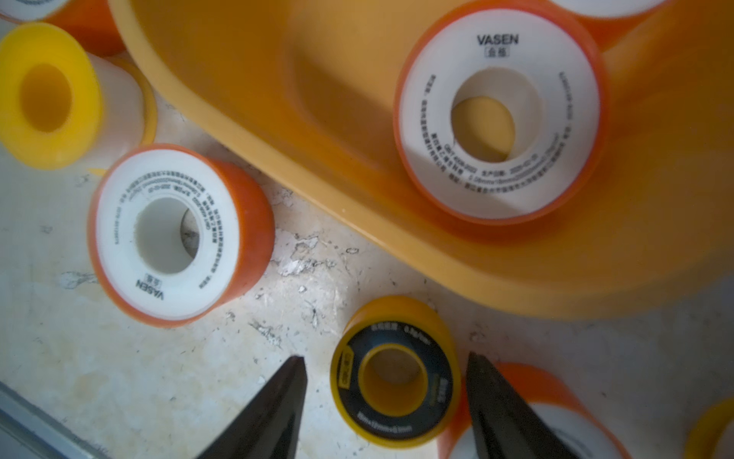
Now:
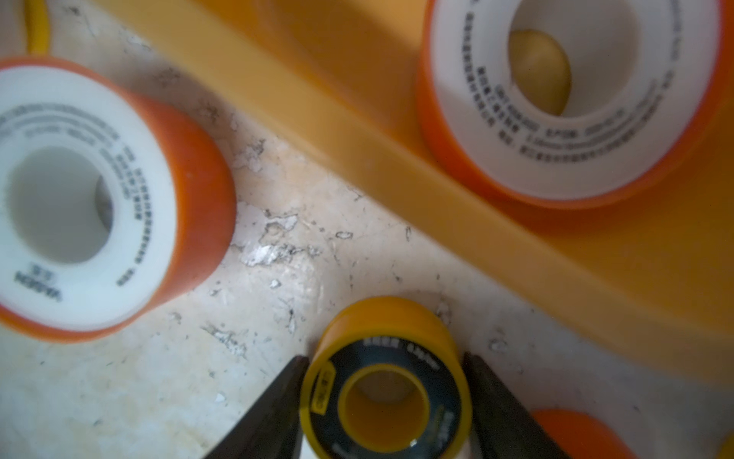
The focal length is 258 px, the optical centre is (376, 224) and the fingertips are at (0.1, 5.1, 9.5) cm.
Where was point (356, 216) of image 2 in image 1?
[361, 236]
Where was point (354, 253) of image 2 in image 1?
[360, 264]
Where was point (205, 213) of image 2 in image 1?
[254, 238]
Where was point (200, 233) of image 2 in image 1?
[250, 252]
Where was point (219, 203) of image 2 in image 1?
[263, 230]
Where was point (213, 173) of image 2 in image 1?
[260, 209]
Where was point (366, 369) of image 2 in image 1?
[376, 349]
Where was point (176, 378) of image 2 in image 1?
[230, 364]
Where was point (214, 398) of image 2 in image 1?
[257, 380]
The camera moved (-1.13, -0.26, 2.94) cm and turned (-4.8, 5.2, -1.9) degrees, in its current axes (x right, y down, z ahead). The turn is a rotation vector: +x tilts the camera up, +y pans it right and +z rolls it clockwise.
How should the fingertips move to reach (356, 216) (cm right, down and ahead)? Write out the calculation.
Same point in image 1: (361, 236)
Lens distortion: small
Without the rotation = (361, 236) rotated by (4.8, -5.2, 1.9) degrees = (337, 213)
Parallax in x = 337 − 356 = -19 px
Pixels from centre = 337 − 376 = -39 px
Depth = (focal length × move right − pixels from centre × move ahead) / parallax = (258 × (-1.13) − (-39) × 2.94) / (-19) = (-291.54 − (-114.66)) / (-19) = -176.88 / (-19) = 9.3 cm
Right of the camera = (x − centre x) × depth / focal length = (356 − 376) × 9.3 / 258 = -0.7 cm
Down from the camera = (y − centre y) × depth / focal length = (216 − 224) × 9.3 / 258 = -0.3 cm
Offset = (right, down, depth) − fingertips = (-0.7, -0.3, 9.3) − (0.1, 5.1, 9.5) = (-0.8, -5.4, -0.2) cm
Between the fingers? no
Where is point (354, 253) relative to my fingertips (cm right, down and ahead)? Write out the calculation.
Same point in image 1: (360, 264)
Lens distortion: small
Without the rotation = (360, 264) rotated by (4.8, -5.2, 1.9) degrees = (336, 241)
Parallax in x = 336 − 354 = -18 px
Pixels from centre = 336 − 376 = -40 px
Depth = (focal length × move right − pixels from centre × move ahead) / parallax = (258 × (-1.13) − (-40) × 2.94) / (-18) = (-291.54 − (-117.6)) / (-18) = -173.94 / (-18) = 9.7 cm
Right of the camera = (x − centre x) × depth / focal length = (354 − 376) × 9.7 / 258 = -0.8 cm
Down from the camera = (y − centre y) × depth / focal length = (253 − 224) × 9.7 / 258 = 1.1 cm
Offset = (right, down, depth) − fingertips = (-0.8, 1.1, 9.7) − (0.1, 5.1, 9.5) = (-0.9, -4.0, 0.2) cm
Between the fingers? no
